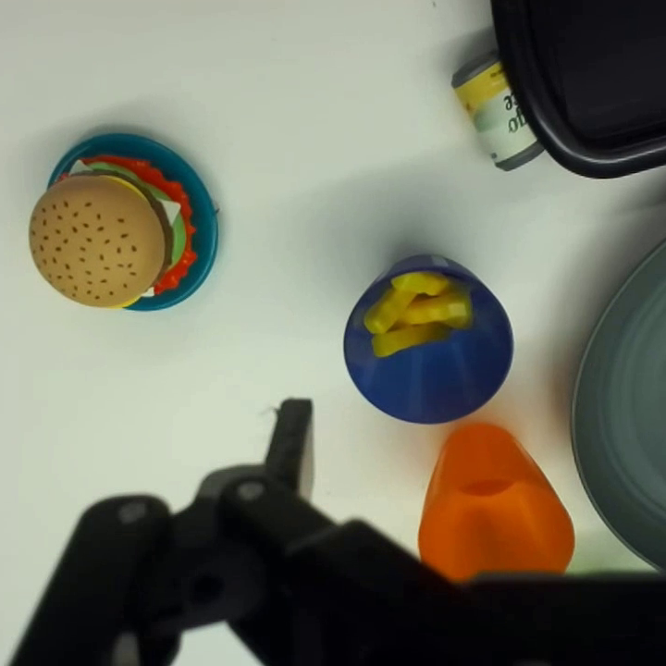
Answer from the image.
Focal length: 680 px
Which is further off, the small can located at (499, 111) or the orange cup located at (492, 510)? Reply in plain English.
The orange cup is deeper.
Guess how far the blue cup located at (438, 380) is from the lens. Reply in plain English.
I'd say 35.6 centimetres.
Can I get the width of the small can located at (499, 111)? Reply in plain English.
Maybe 2.2 centimetres.
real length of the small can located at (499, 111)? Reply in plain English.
It measures roughly 5.4 centimetres.
